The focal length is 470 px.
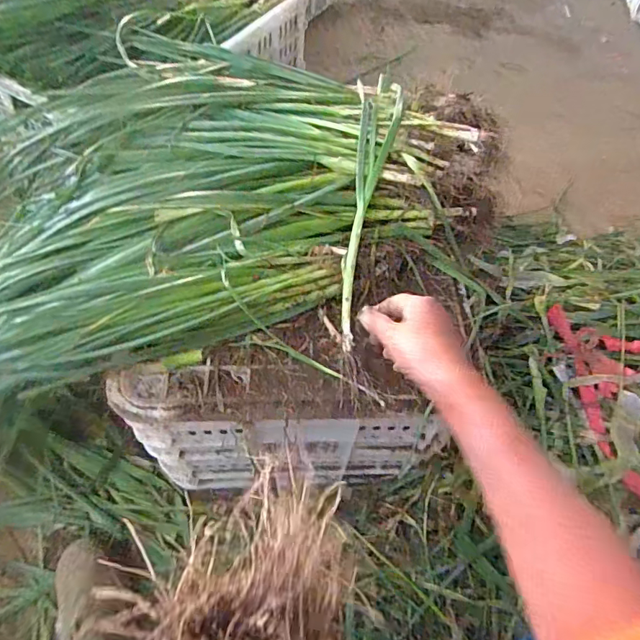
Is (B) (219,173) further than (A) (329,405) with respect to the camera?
Yes

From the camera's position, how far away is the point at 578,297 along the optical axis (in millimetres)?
680

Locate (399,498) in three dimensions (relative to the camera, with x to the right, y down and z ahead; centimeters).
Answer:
(12.0, 26.9, 70.9)

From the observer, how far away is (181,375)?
1.676 ft

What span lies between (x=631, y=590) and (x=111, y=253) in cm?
56.6

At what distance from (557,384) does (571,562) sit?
40.3cm

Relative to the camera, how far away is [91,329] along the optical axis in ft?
1.640

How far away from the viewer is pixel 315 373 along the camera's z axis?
50.9 cm

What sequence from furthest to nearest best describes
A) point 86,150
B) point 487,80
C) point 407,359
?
point 487,80 > point 86,150 > point 407,359

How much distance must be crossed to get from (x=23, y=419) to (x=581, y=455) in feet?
2.707

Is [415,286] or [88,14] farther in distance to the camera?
[88,14]

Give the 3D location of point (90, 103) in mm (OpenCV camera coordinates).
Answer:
(-322, -304, 660)

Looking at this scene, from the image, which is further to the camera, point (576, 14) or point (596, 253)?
point (576, 14)

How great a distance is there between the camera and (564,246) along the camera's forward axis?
0.775 metres

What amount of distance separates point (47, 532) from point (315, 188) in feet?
2.072

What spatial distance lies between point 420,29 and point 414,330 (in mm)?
1237

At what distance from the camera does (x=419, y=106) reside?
0.645 meters

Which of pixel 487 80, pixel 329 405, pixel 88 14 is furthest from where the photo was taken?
pixel 487 80

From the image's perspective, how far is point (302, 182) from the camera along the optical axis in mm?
562

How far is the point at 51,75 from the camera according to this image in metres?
0.699

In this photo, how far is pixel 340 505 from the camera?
714mm

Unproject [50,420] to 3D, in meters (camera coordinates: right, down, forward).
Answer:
(-0.439, 0.164, 0.765)

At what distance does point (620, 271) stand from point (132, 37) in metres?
0.821
